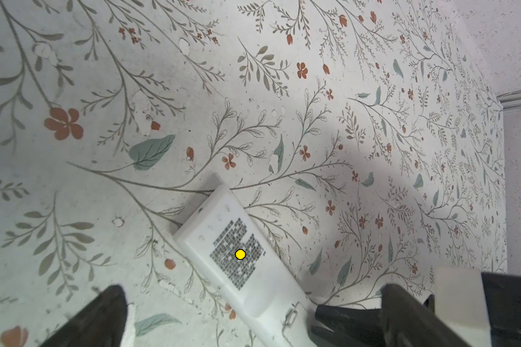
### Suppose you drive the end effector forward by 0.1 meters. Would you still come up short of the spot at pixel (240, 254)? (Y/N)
N.

